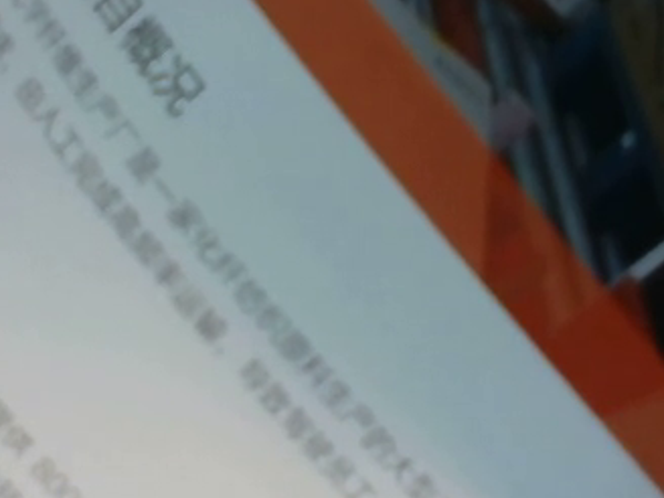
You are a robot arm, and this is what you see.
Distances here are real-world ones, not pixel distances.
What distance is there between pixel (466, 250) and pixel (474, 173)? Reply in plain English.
Between pixel (466, 250) and pixel (474, 173), the distance is 0.008 metres.
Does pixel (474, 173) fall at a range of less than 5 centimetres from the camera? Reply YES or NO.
NO
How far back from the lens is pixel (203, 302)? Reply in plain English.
Measured from the camera, pixel (203, 302) is 0.126 metres away.
